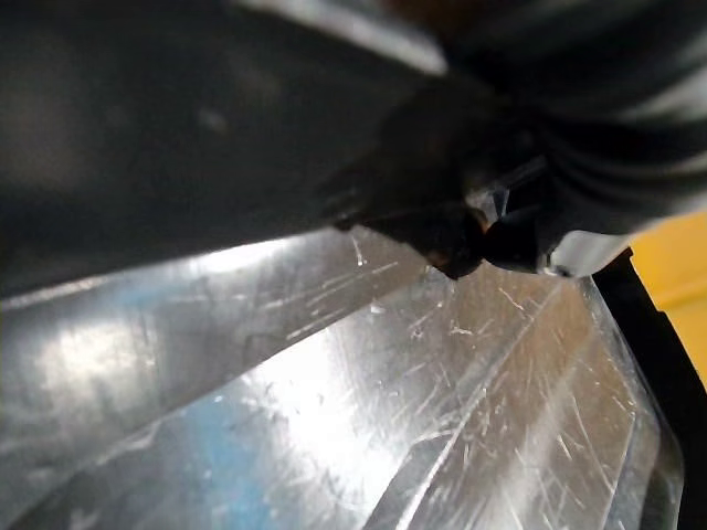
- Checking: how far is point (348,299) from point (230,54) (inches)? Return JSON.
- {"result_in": 1.9}
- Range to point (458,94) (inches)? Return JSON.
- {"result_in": 1.9}
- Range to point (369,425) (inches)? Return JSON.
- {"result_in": 2.6}
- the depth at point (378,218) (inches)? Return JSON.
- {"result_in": 3.1}
